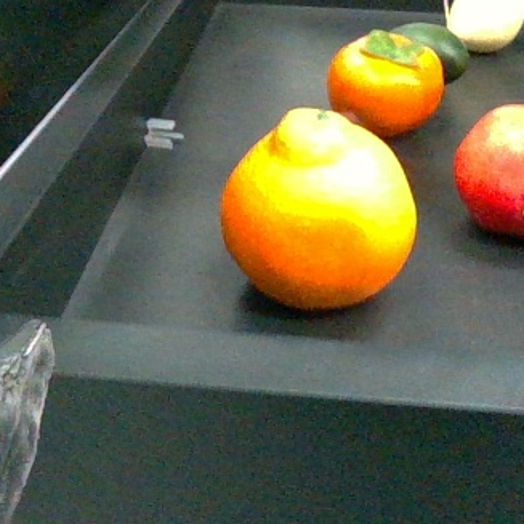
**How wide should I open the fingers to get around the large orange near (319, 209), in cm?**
8.8 centimeters

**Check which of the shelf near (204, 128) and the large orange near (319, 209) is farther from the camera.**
the shelf

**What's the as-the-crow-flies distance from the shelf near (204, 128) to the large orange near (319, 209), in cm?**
26.2 centimeters

